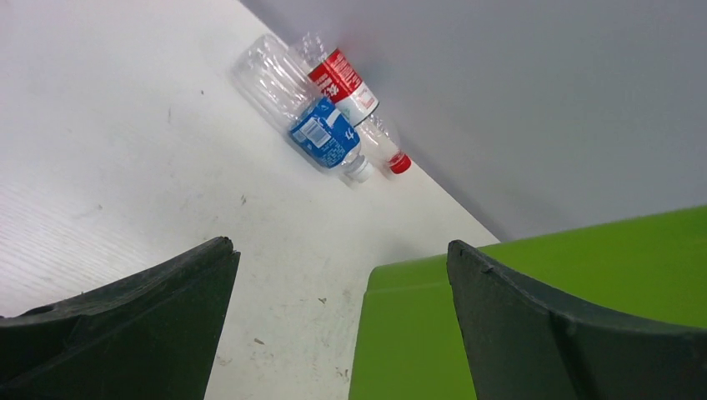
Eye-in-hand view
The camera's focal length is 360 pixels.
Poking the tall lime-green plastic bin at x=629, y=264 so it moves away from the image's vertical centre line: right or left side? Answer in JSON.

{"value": "left"}

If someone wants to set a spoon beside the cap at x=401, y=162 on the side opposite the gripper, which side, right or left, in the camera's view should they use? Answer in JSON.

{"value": "right"}

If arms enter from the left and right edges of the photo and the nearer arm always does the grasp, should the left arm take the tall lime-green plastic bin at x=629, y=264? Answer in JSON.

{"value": "no"}

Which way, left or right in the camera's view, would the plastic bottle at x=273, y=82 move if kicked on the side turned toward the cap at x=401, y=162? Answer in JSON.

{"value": "left"}

